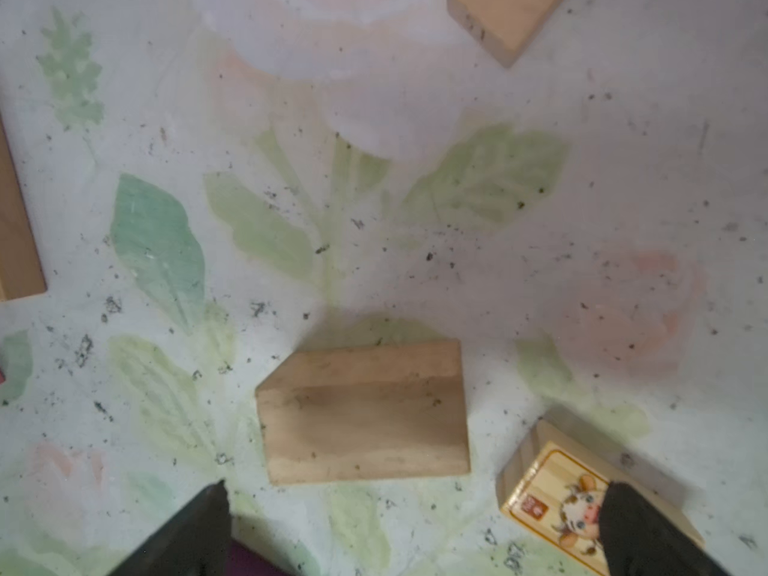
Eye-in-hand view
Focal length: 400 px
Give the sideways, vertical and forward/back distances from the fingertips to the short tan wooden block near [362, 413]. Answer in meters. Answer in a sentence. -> The fingertips will meet the short tan wooden block near [362, 413] after a gripper-frame move of 0.014m left, 0.002m up and 0.026m forward.
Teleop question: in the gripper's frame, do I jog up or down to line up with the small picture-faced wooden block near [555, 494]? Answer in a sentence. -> For pointing at the small picture-faced wooden block near [555, 494], the required vertical shift in the gripper's frame is down.
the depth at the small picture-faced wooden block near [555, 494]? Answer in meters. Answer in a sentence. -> Looking through the camera, the small picture-faced wooden block near [555, 494] is about 0.129m away.
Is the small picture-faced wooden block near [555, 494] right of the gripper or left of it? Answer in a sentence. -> To center on the small picture-faced wooden block near [555, 494], the arm must translate right.
